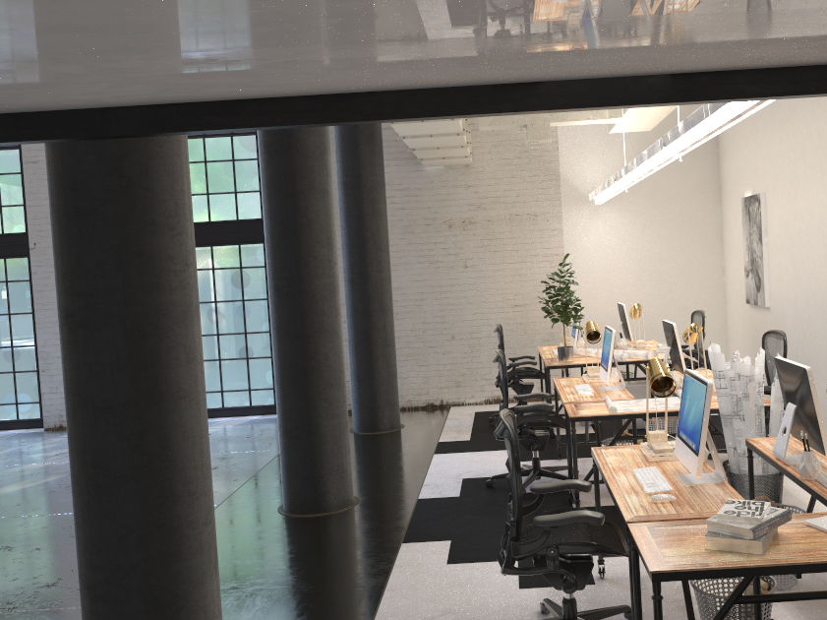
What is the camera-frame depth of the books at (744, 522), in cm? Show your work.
Edge pixels: (707, 528), (791, 517)
Actual size across the line of sight ≈ 30.5 cm
Apparent size = √((791 − 707)² + (528 − 517)²) = 85 px
Focal length ≈ 870 px
Distance = focal length × actual size / apparent size = 870 × 30.5 / 85 = 312.2 cm
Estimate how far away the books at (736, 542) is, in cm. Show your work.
Edge pixels: (705, 537), (776, 533)
Actual size across the line of sight ≈ 25.7 cm
Apparent size = √((776 − 705)² + (537 − 533)²) = 71 px
Distance = focal length × actual size / apparent size = 870 × 25.7 / 71 = 314.9 cm
